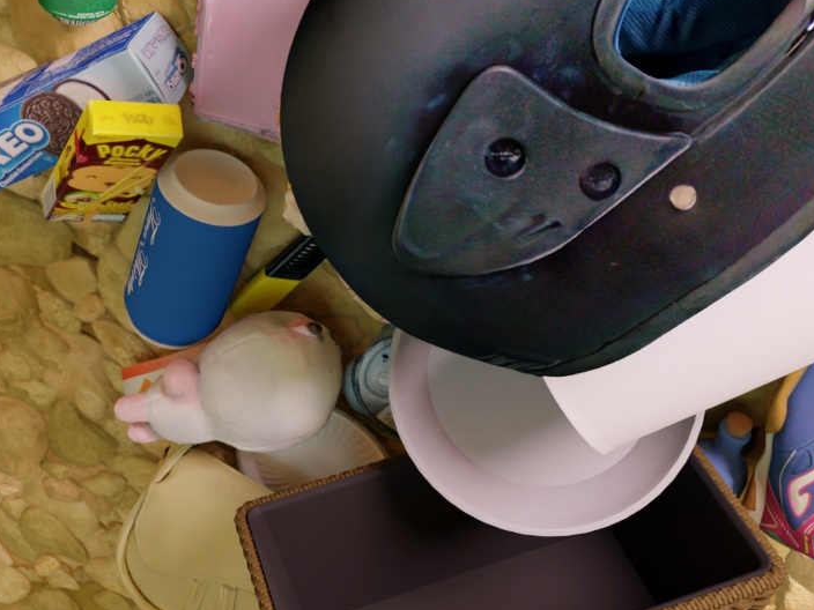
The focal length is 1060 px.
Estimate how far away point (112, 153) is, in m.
0.716
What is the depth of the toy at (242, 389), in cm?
82.0
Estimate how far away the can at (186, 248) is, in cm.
78.4
